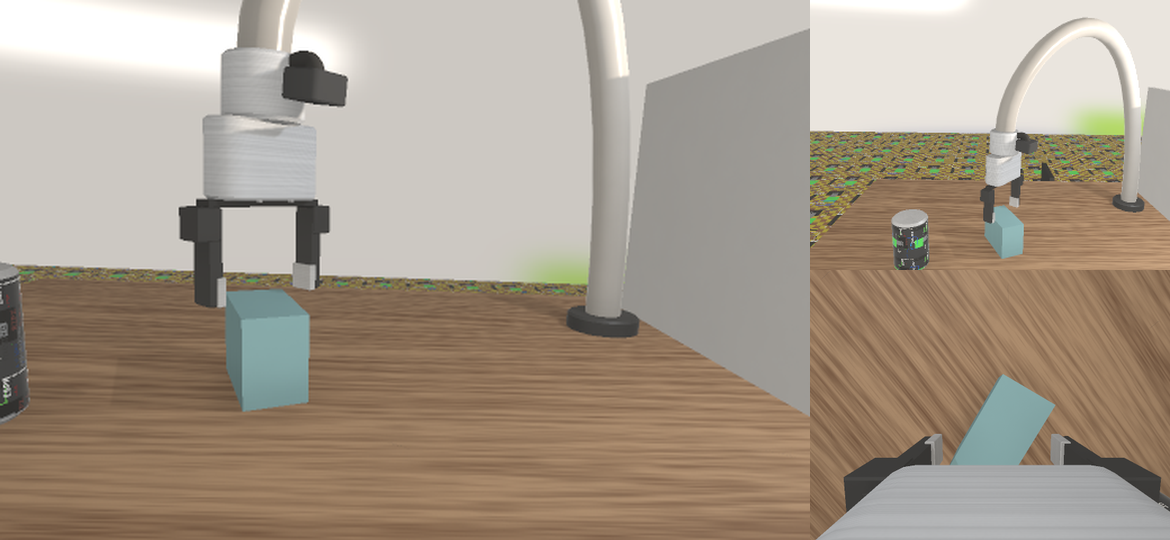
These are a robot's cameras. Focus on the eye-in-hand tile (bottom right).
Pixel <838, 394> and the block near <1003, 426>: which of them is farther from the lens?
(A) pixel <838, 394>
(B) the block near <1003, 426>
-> A
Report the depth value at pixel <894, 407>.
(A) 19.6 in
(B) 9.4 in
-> B
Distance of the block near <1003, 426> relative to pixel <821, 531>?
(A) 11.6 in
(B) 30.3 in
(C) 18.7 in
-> A
